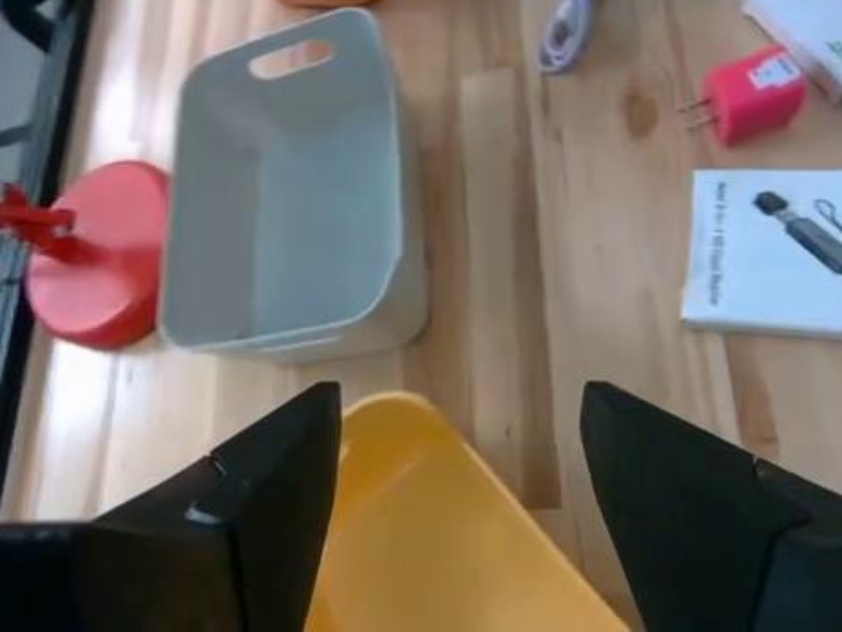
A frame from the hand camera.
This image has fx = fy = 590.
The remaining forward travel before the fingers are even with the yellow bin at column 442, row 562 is fifteen centimetres.
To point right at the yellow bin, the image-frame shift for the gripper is down.
